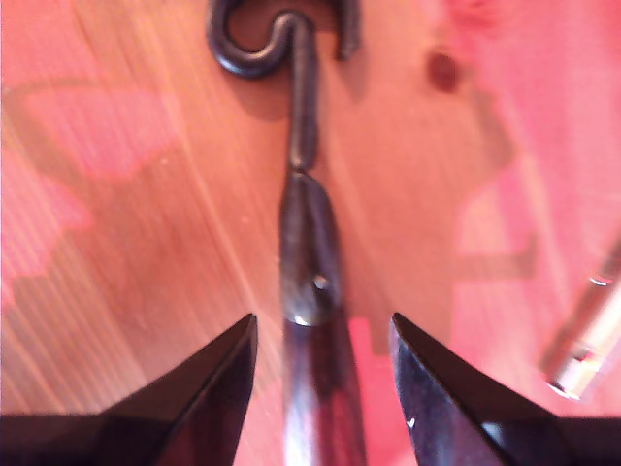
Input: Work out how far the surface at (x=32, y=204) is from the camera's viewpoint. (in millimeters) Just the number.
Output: 145
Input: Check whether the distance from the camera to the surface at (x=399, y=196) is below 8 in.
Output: yes
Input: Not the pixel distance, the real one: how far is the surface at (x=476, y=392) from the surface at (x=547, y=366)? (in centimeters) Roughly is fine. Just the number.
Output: 12
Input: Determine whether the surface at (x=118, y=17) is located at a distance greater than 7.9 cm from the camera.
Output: yes
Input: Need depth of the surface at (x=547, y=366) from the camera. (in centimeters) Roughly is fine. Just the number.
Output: 18
